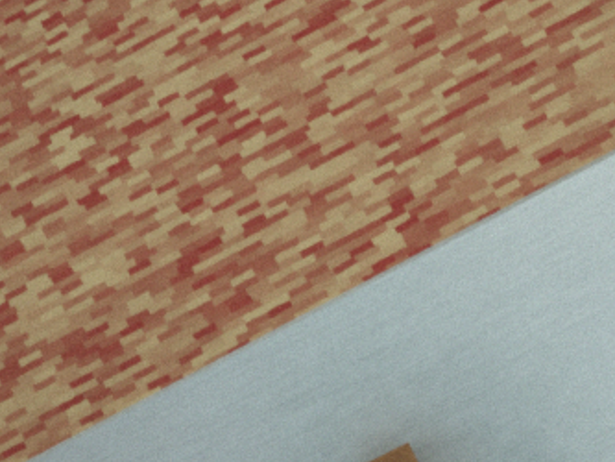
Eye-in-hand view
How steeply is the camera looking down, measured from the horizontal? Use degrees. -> Approximately 76°
